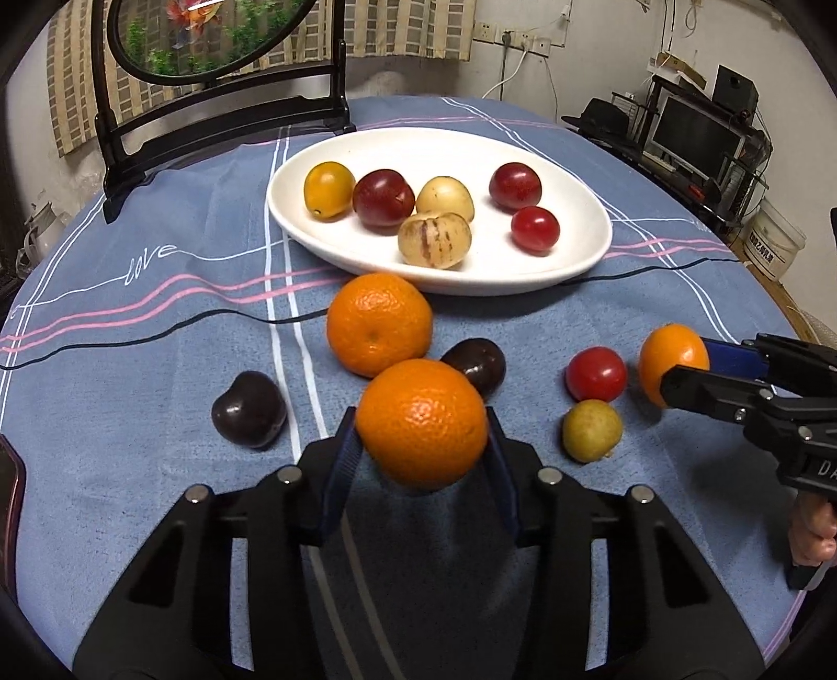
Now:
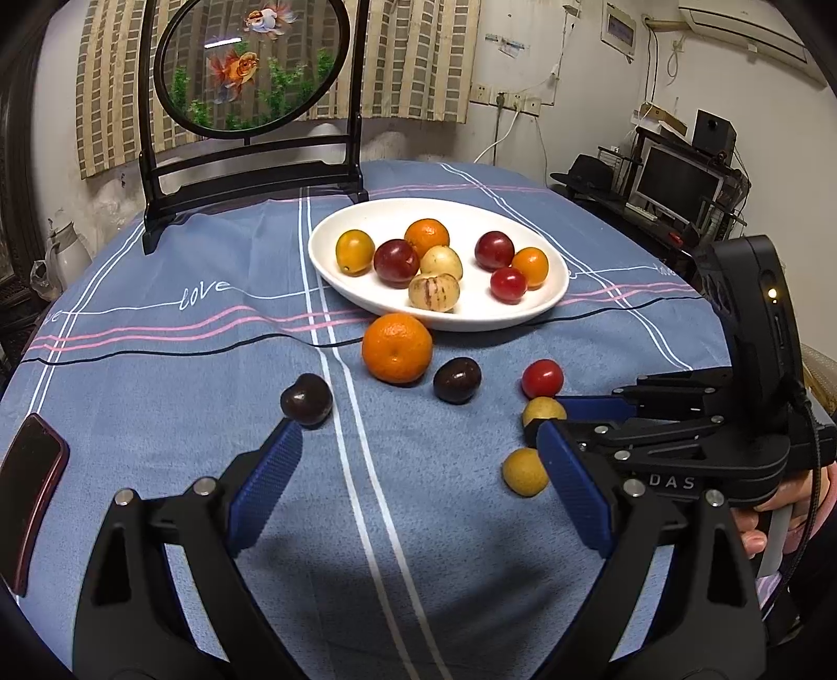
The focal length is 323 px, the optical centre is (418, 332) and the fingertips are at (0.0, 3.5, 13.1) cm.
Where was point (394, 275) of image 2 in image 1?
[380, 217]
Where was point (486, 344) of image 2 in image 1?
[509, 314]
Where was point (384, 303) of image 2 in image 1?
[363, 259]
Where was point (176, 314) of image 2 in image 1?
[120, 292]
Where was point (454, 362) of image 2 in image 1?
[465, 347]
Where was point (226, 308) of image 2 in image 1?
[167, 279]
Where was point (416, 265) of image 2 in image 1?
[410, 203]
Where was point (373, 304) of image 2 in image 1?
[347, 261]
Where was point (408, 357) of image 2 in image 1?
[395, 342]
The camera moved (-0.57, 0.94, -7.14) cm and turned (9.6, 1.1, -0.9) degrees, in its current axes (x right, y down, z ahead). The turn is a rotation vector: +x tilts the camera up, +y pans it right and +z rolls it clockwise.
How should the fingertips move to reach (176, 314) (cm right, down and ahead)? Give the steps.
In image 1: (120, 292)
Lens distortion: too large to triangulate
Depth by eye: about 23.2 cm
Right of the camera: about -22.1 cm
Down from the camera: about -1.6 cm
Offset = (right, down, depth) - fingertips = (-22.1, -1.6, 23.2) - (0.0, 3.5, 13.1) = (-22.1, -5.1, 10.1) cm
Would the fingertips close on that exact spot? no
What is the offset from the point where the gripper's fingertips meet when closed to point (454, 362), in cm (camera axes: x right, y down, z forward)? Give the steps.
In image 1: (465, 347)
Lens distortion: small
Without the rotation = (465, 347) rotated by (-9.6, -1.1, 0.9) degrees = (459, 403)
Disparity in y = 403 - 362 = 41 px
Pixels from centre = 403 - 332 = 71 px
Depth = (focal length * move down - pixels from centre * move ahead) / disparity = (323 * 0.94 - 71 * (-7.14)) / 41 = (303.62 - (-506.94)) / 41 = 810.56 / 41 = 19.8 cm
Right of the camera = (x - centre x) * depth / focal length = (454 - 418) * 19.8 / 323 = 2.2 cm
Down from the camera = (y - centre y) * depth / focal length = (362 - 332) * 19.8 / 323 = 1.8 cm
Offset = (right, down, depth) - fingertips = (2.2, 1.8, 19.8) - (0.0, 3.5, 13.1) = (2.2, -1.7, 6.7) cm
Would the fingertips close on that exact spot? no
